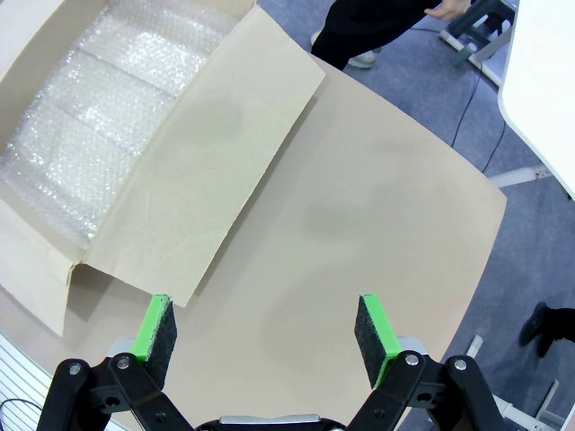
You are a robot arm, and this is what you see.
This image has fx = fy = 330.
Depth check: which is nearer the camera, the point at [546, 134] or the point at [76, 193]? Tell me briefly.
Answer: The point at [76, 193] is closest.
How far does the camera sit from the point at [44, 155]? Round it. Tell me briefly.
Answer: Its depth is about 36 centimeters.
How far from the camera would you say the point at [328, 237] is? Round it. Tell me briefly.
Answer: Maybe 41 centimeters.
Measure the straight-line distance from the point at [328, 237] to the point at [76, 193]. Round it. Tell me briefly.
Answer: Around 34 centimeters.
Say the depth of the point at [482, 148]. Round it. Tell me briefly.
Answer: Roughly 149 centimeters.
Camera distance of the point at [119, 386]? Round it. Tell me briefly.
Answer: It's roughly 8 centimeters from the lens.
